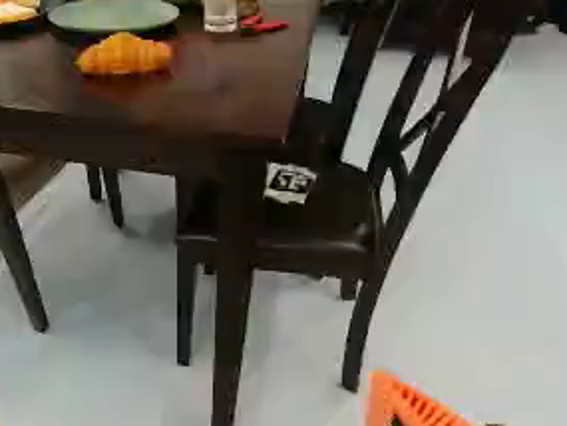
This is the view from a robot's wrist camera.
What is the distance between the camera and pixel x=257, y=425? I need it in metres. Roughly 1.011m.
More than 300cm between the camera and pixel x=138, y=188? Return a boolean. False
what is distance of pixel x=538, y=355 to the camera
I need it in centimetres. About 132.1cm.
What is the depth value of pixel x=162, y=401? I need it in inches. Approximately 39.9in.
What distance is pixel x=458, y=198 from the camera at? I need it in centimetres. Maybe 196.9cm.
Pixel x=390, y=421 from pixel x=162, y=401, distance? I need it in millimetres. Best guess: 971mm.
